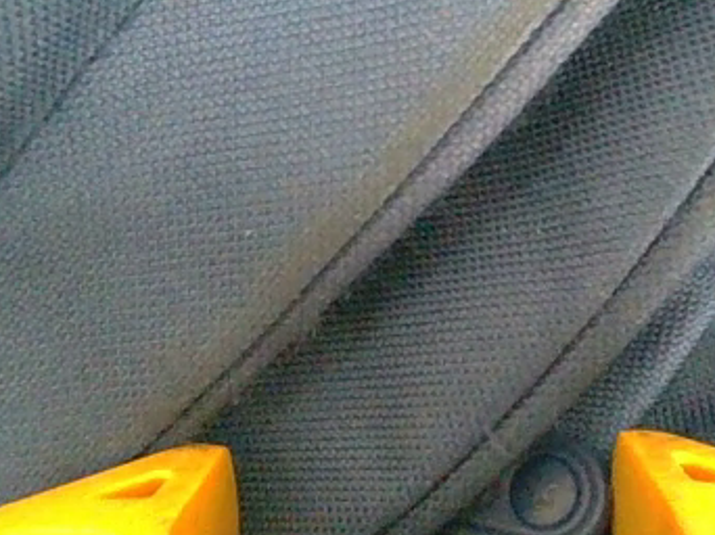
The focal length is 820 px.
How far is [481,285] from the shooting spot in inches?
4.03

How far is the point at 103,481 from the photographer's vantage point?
8.5 centimetres

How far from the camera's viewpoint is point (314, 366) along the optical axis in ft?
0.357

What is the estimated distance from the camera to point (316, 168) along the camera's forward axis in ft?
0.305

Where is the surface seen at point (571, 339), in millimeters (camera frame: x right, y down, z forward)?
(26, 9, 98)

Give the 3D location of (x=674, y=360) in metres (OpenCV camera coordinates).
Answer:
(0.038, 0.011, 0.098)

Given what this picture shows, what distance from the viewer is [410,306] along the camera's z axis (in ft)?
0.349

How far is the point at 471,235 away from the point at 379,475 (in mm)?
33

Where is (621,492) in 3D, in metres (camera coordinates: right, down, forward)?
(0.029, 0.024, 0.090)

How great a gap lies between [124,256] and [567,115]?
55 mm

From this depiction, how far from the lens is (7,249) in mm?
100

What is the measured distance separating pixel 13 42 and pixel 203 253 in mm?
32

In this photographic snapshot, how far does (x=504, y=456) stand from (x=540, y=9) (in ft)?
0.176

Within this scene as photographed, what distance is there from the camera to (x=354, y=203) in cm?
9.2

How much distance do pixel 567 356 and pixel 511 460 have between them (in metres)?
0.015

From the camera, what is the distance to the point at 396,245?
9.7 cm

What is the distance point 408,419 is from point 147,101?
0.166 ft

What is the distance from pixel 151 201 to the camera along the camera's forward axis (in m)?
0.097
